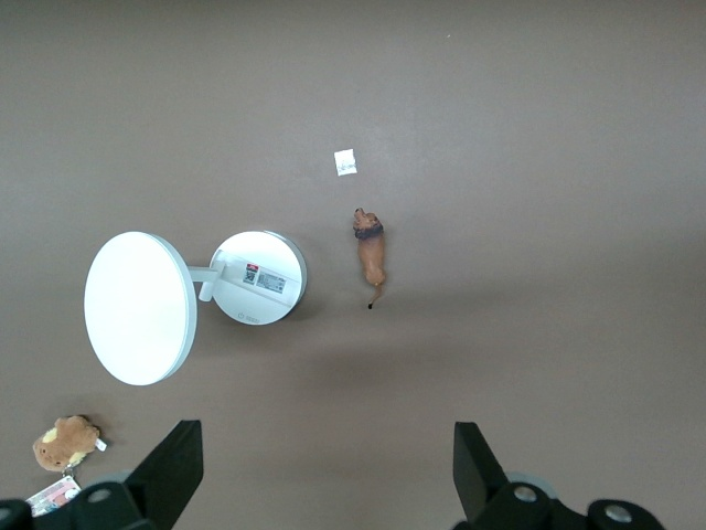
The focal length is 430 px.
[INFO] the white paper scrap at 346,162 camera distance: 53.7 centimetres
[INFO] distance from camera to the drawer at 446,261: drawer not visible
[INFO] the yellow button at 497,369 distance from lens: yellow button not visible
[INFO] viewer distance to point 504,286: 54.7 centimetres
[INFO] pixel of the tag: 55,496
